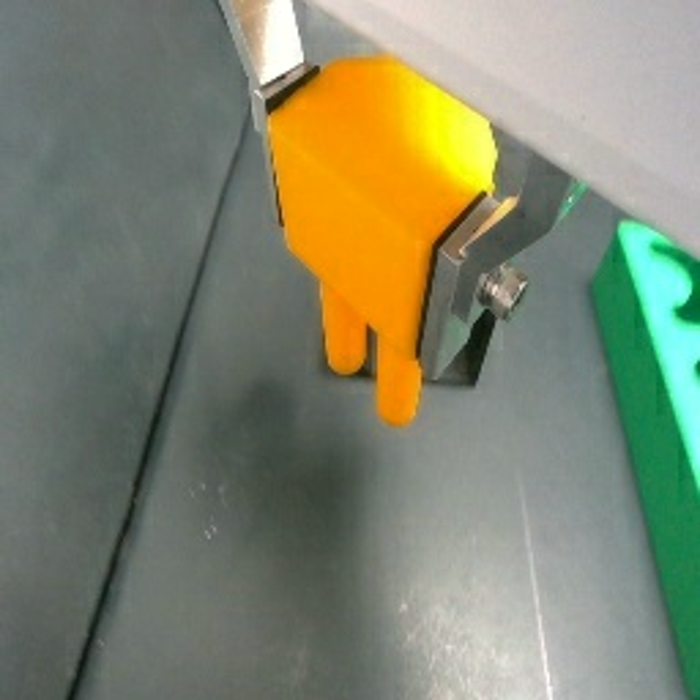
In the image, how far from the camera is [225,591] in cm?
24.8

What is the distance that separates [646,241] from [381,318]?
268mm

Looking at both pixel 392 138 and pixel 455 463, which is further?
pixel 455 463

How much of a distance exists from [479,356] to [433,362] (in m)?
0.16

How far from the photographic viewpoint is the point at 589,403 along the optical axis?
0.30 meters

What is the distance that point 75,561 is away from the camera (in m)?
0.24

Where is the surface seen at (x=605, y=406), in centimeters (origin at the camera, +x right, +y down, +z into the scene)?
(18.9, 3.0, 30.4)

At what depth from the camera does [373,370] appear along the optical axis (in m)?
0.31

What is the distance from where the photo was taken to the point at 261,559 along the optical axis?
10.12 inches

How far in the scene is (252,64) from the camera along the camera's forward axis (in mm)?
141

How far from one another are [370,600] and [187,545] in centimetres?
11.4

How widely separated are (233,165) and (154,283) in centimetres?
16.6

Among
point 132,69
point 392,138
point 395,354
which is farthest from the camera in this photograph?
point 132,69

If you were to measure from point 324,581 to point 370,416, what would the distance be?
0.09 metres

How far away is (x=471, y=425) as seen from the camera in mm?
298

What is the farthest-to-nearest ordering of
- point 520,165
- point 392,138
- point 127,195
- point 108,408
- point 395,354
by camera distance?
point 127,195, point 108,408, point 395,354, point 392,138, point 520,165

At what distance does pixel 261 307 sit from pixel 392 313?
0.23 metres

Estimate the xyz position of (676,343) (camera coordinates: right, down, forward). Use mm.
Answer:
(211, -3, 266)

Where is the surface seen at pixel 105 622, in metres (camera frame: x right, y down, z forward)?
(-0.135, 0.117, 0.241)

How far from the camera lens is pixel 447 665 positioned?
0.23 metres

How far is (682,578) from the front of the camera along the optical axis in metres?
0.23

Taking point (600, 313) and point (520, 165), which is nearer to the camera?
point (520, 165)

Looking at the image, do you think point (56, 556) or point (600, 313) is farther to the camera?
point (600, 313)
